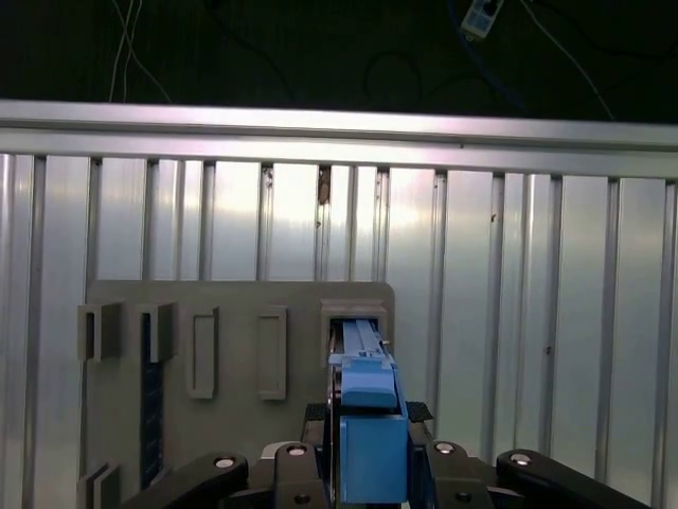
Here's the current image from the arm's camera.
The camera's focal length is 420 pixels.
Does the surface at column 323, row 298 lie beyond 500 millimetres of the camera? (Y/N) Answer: N
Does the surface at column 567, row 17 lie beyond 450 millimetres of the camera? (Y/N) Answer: Y
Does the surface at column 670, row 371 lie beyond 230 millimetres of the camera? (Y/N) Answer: Y
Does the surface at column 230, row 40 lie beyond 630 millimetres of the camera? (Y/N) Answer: Y
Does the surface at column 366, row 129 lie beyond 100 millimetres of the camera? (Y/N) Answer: Y
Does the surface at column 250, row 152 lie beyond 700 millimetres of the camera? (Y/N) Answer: N
